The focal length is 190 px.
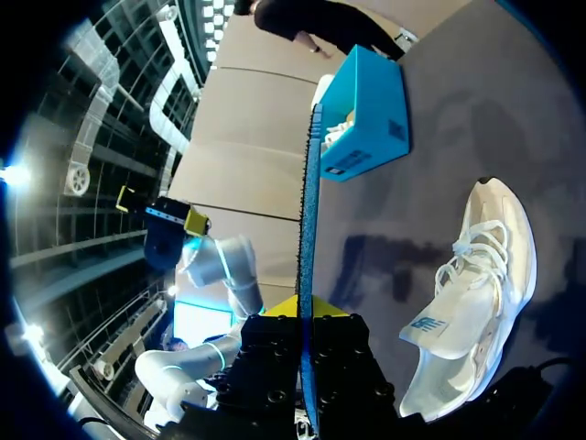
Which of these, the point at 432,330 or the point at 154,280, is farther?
the point at 154,280

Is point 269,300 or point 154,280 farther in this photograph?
point 154,280

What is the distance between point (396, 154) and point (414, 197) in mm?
114

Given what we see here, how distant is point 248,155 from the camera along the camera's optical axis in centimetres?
165.0

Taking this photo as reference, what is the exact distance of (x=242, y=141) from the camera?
163.5 cm

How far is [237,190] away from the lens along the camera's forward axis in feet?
5.127

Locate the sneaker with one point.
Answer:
(467, 303)

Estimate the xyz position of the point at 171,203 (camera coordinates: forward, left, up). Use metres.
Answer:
(0.246, 0.208, 0.033)

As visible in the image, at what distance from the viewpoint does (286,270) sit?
187.2 cm

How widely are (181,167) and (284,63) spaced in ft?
4.662

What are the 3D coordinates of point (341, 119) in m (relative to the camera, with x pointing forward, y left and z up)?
(0.699, -0.144, 0.434)

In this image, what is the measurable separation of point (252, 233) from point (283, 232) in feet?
0.900

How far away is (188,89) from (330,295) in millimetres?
6933

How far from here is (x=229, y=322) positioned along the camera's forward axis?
172.3 centimetres

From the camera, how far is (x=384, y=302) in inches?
14.28

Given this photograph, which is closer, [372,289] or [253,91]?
[372,289]

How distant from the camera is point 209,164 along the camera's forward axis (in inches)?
60.00

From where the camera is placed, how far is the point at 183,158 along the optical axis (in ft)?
4.798
